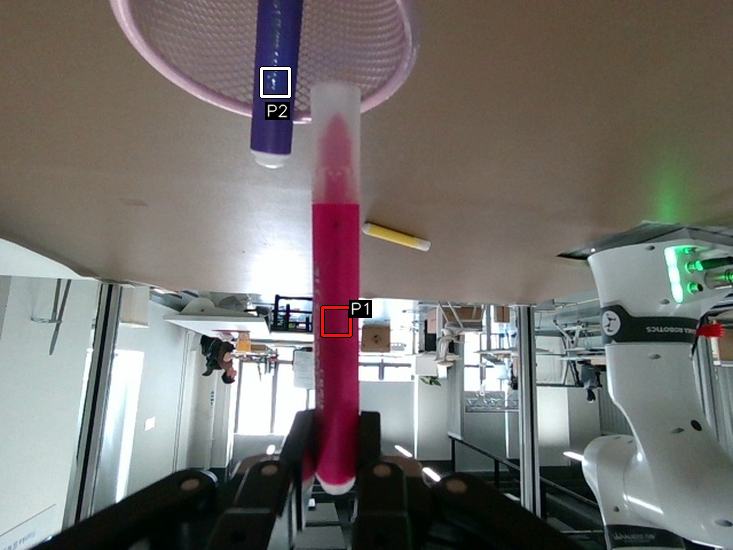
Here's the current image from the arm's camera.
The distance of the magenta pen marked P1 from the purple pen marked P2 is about 9 centimeters.
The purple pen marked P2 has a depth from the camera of 15 centimeters.
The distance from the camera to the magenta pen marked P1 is 13 centimeters.
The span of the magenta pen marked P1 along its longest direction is 12 centimeters.
